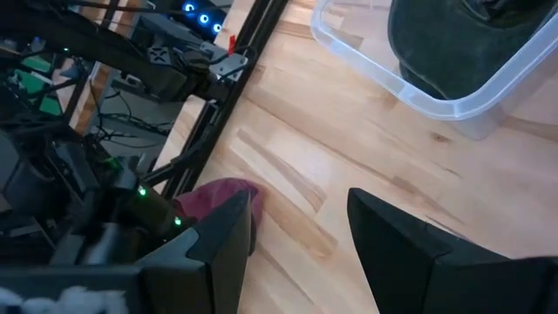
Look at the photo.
Q: how far the red fabric at (198, 201) from gripper fingers
Answer in inches. Number only.
A: 17.6
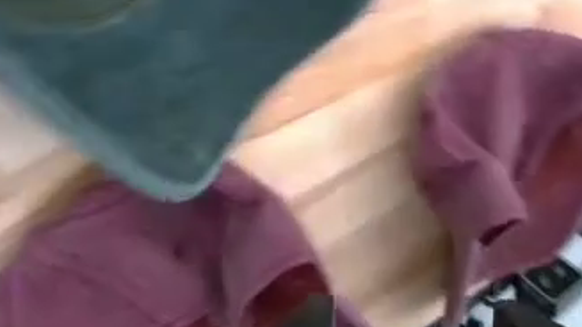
Q: how far the hat at (533, 95) from gripper fingers
Answer in inches. Number only.
A: 11.4
